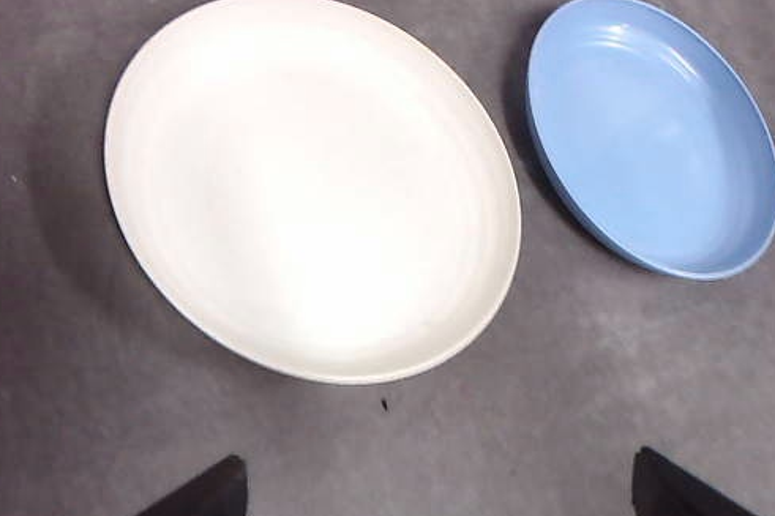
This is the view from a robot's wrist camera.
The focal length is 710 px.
Query: In a right-to-left scan of the image, is the blue plate at (649, 133) met before or after the midpoint?
Result: before
Query: Relative to the blue plate at (649, 133), is the camera's pointing error a rightward one?
Result: no
